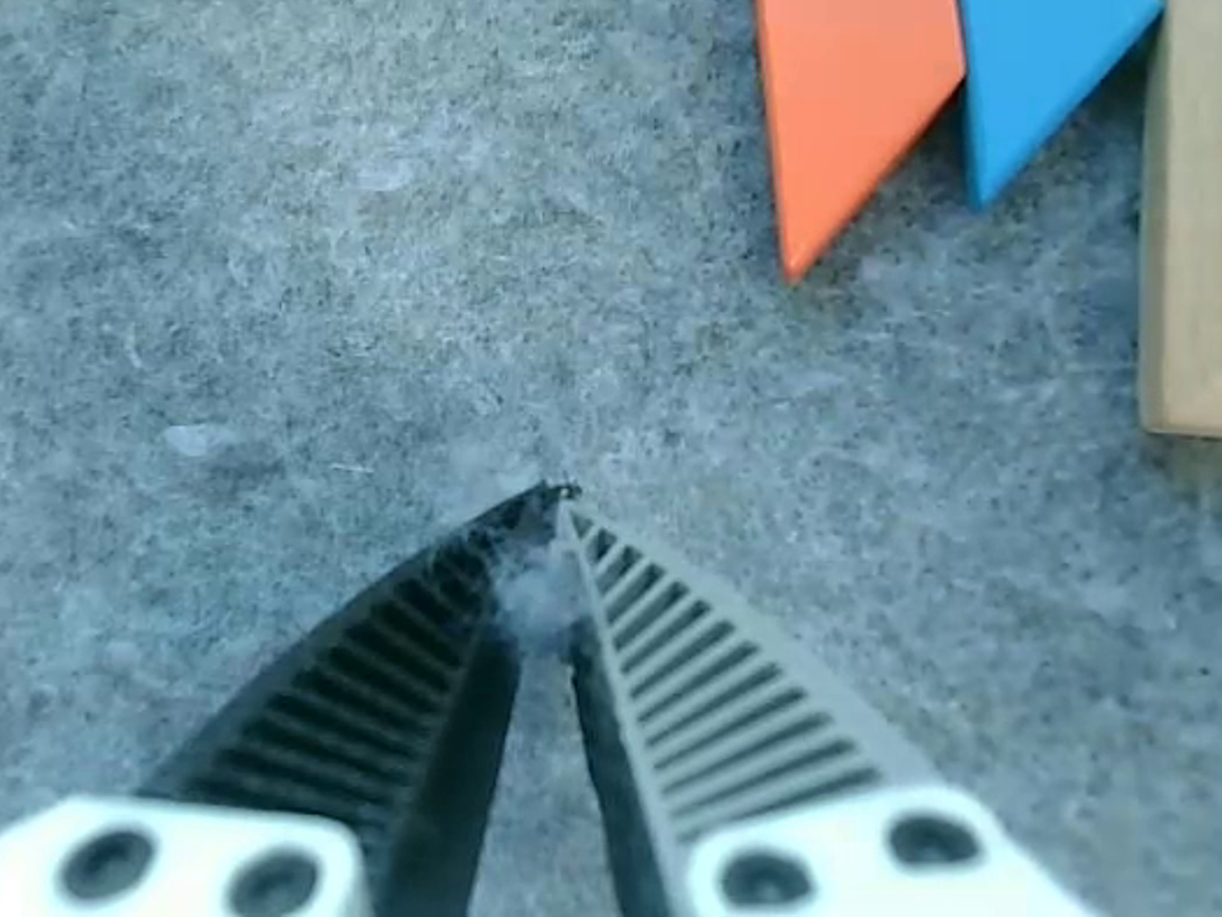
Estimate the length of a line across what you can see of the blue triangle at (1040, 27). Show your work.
Actual size: about 2.3 cm
Opposite edges: (964, 33), (1155, 19)
Apparent size = sqrt((1155 - 964)^2 + (33 - 19)^2) = 192 px
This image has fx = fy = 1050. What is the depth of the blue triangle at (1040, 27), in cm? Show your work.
Depth = focal length * actual size / apparent size = 1050 * 2.3 / 192 = 12.6 cm
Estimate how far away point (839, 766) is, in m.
0.083
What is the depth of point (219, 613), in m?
0.146
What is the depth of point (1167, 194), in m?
0.126
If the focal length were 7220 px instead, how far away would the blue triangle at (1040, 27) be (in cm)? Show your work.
Depth = focal length * actual size / apparent size = 7220 * 2.3 / 192 = 86.5 cm
